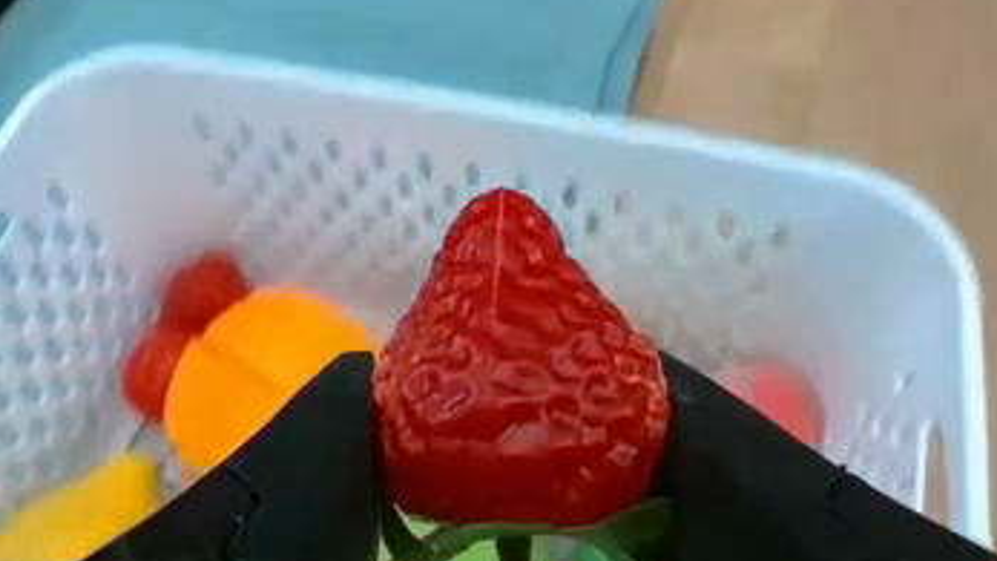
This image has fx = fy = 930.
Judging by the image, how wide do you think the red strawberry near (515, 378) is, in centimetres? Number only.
2.7
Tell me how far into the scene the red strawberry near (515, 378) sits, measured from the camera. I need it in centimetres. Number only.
8.4
